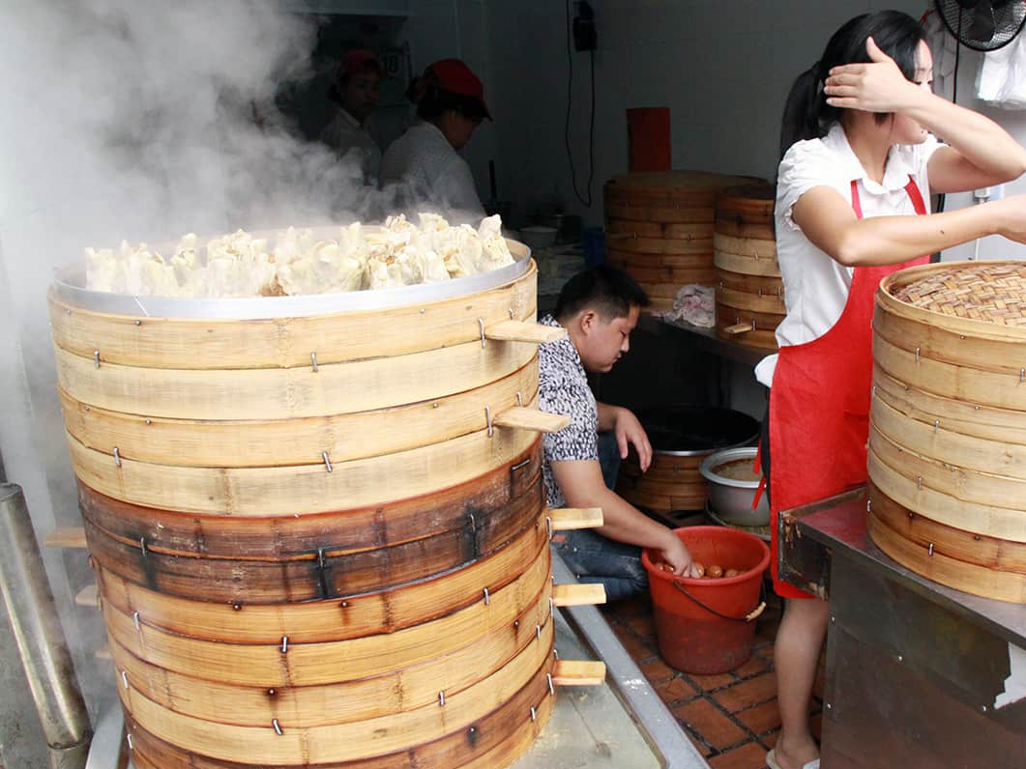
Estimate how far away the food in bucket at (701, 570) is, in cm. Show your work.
Opposite edges: (658, 568), (738, 573)
Actual size ≈ 31.8 cm
Size in the image = √((738 − 658)² + (573 − 568)²) = 80 px
Focal length ≈ 940 px
Depth = focal length × actual size / size in the image = 940 × 31.8 / 80 = 373.6 cm
